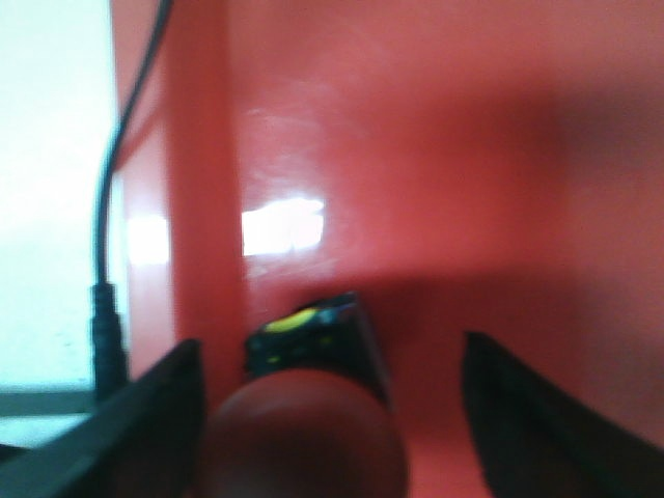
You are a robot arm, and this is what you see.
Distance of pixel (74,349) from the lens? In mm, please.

172

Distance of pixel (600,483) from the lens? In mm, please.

62

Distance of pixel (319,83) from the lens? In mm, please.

157

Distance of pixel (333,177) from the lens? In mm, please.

159

